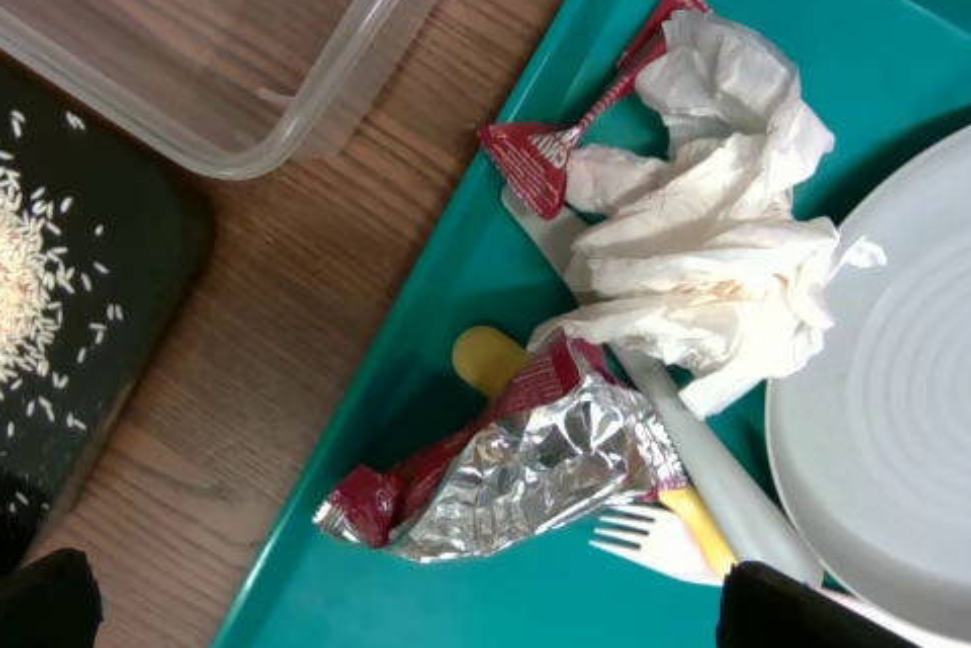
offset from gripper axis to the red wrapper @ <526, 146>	right by 37 mm and up by 40 mm
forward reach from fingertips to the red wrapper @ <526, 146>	143 mm
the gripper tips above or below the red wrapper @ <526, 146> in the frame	below
